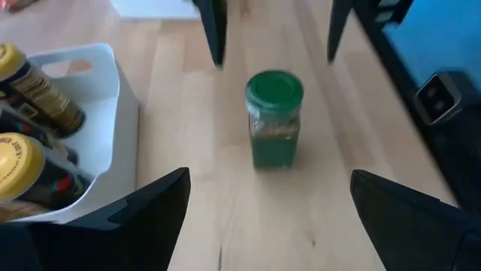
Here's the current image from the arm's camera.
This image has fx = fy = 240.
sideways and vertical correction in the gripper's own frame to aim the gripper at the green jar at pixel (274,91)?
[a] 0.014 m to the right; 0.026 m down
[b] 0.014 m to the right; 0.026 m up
b
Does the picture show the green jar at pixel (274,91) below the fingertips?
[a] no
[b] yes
a
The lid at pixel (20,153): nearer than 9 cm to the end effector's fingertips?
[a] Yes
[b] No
b
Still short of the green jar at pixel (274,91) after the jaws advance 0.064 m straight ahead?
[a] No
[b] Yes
b
